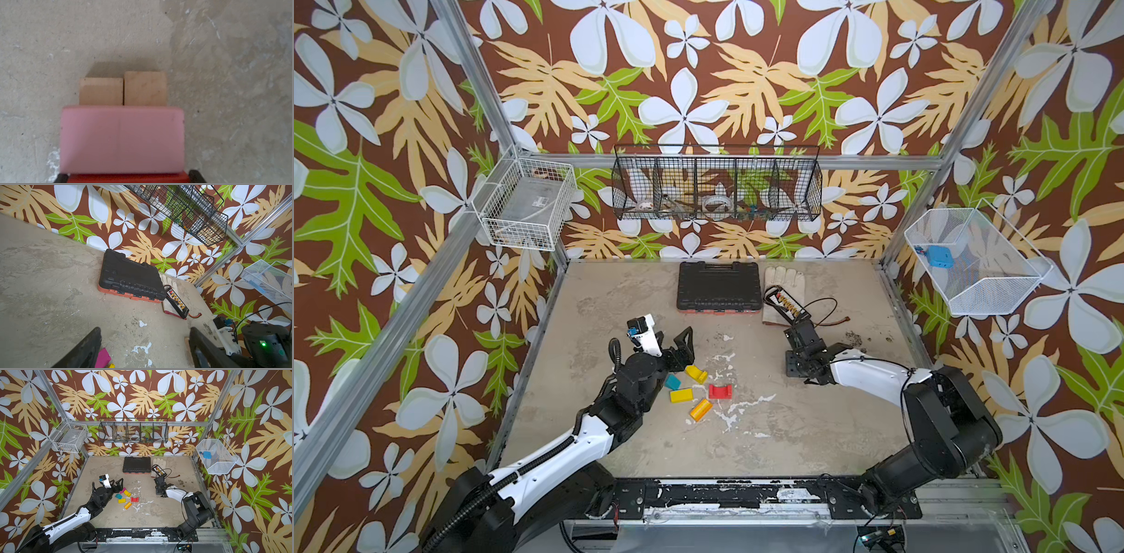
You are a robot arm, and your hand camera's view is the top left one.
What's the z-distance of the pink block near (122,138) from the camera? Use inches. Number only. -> 3.4
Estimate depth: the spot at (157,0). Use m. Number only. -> 0.122
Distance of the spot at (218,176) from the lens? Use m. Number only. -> 0.132
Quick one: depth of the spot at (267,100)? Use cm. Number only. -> 13.7
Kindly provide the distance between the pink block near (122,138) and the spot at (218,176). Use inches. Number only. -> 3.1
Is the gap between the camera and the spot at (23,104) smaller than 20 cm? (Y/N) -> Y.
